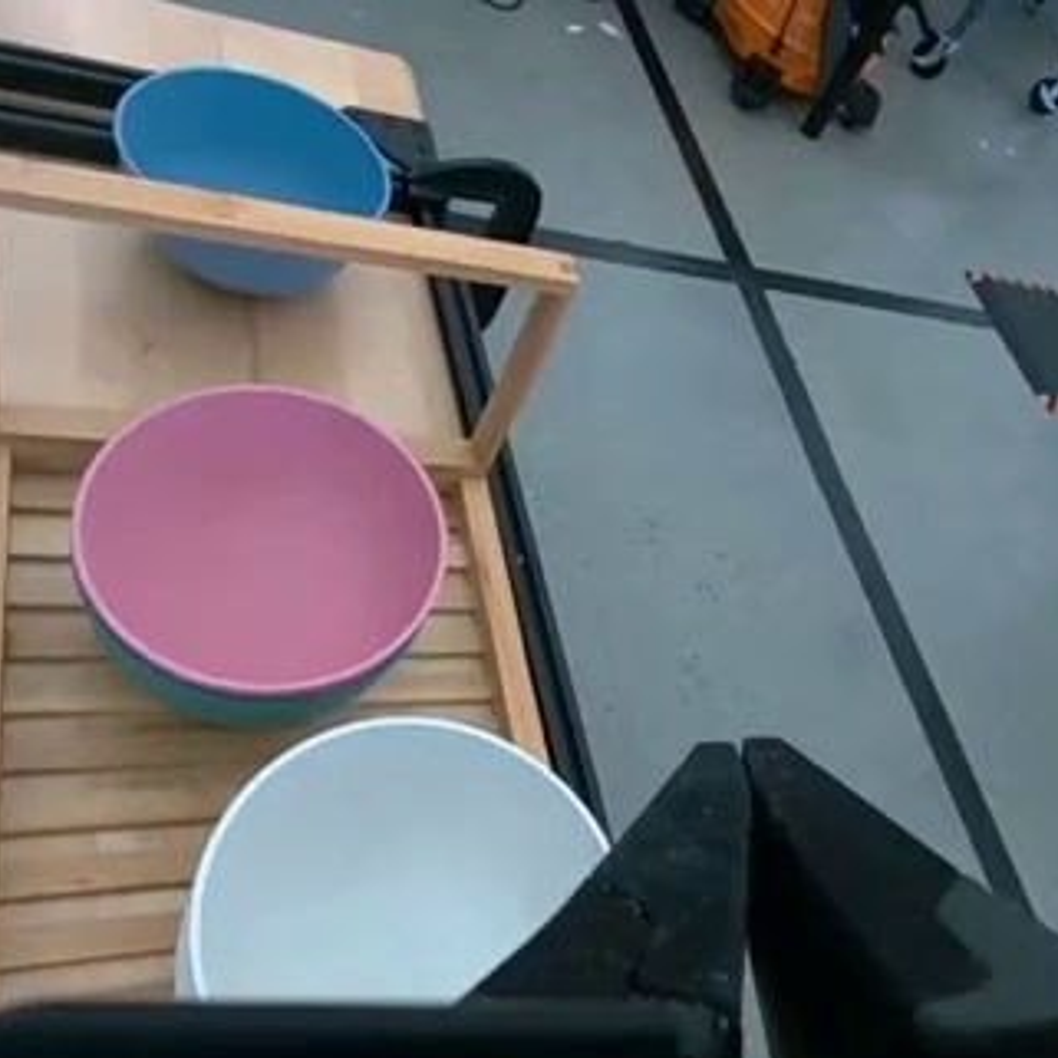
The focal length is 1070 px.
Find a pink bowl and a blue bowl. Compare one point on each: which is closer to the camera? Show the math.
Pink bowl: pixel (262, 525), depth: about 48.6 cm
Blue bowl: pixel (222, 130), depth: about 63.7 cm
Compare the depths: 48.6 < 63.7
Answer: pink bowl
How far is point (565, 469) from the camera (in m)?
1.83
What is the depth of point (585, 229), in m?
2.24
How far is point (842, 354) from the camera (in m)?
2.37
